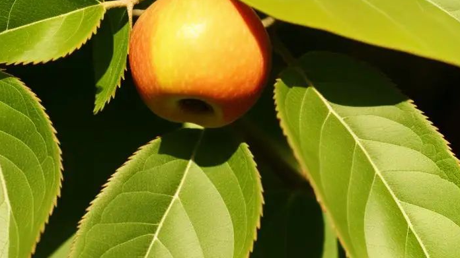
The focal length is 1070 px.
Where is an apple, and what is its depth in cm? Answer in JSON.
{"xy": [199, 58], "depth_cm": 30.3}
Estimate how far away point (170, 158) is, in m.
0.335
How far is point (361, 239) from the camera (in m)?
0.298
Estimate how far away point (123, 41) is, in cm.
31.6
